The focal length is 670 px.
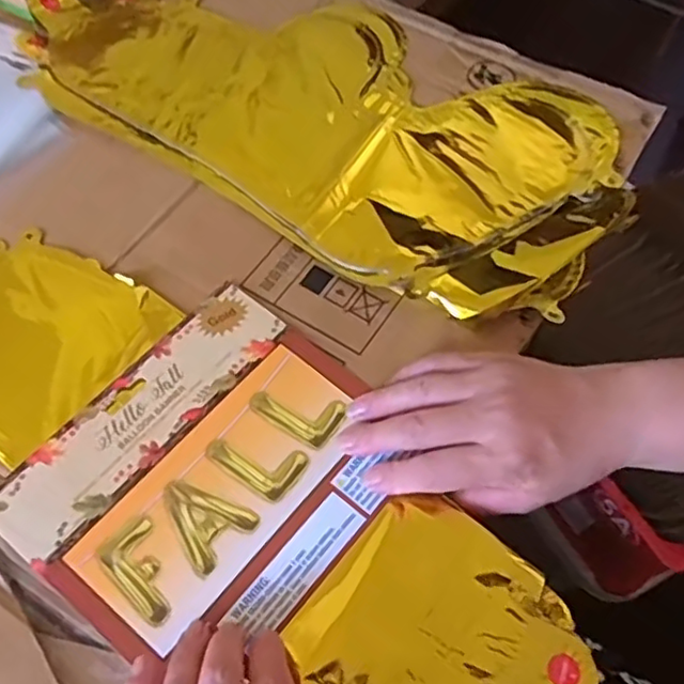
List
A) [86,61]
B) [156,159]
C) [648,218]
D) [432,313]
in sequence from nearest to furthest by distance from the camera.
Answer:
[432,313] → [156,159] → [86,61] → [648,218]

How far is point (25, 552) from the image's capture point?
1.100 feet

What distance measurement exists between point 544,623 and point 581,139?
34.4 centimetres

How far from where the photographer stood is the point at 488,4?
1.952 m

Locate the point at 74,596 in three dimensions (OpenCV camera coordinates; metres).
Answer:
(-0.133, 0.127, 0.324)

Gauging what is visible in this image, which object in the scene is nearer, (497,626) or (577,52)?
(497,626)

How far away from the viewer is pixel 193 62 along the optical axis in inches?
21.48

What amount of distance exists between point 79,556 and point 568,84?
1.571 ft

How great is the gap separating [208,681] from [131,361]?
0.629 ft

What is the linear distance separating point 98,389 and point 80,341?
33mm

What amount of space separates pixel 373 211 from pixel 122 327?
18.3 centimetres

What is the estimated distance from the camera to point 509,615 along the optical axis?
336mm

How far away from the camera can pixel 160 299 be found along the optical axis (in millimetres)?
415

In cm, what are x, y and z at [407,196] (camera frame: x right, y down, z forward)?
(4.4, -9.7, 46.4)

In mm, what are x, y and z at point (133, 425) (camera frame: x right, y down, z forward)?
(-118, 48, 373)

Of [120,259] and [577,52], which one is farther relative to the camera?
[577,52]

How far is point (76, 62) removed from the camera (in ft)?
1.756

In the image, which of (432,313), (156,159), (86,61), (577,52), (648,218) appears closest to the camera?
(432,313)

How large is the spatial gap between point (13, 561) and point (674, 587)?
66.3 cm

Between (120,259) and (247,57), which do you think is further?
(247,57)

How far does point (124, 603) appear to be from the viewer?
1.066 ft

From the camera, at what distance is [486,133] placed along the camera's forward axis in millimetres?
511

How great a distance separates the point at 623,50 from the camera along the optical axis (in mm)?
1890
